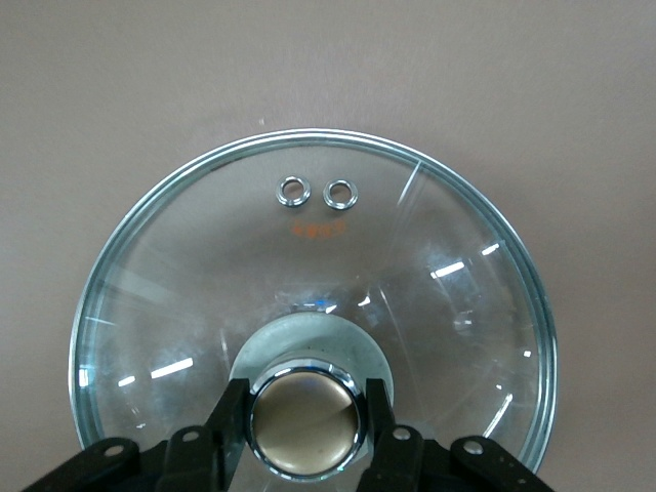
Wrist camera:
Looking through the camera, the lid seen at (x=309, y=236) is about 212 mm away.
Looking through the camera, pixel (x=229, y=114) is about 198 mm away.
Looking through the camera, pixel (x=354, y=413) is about 139 mm away.
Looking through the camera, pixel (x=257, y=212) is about 208 mm away.
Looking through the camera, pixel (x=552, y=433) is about 232 mm away.
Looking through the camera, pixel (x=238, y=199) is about 206 mm away.
